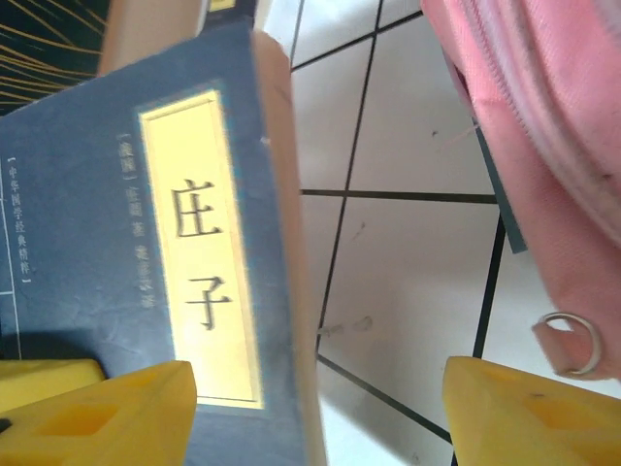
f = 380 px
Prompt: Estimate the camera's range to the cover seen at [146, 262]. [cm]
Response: 11.8

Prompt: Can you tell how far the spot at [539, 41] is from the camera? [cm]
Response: 7.9

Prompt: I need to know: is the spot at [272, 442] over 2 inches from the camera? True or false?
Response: True.

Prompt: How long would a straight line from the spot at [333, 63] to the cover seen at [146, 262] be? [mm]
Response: 204

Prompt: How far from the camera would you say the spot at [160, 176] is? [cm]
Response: 11.2

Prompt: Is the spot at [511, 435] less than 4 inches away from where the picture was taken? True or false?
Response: True.

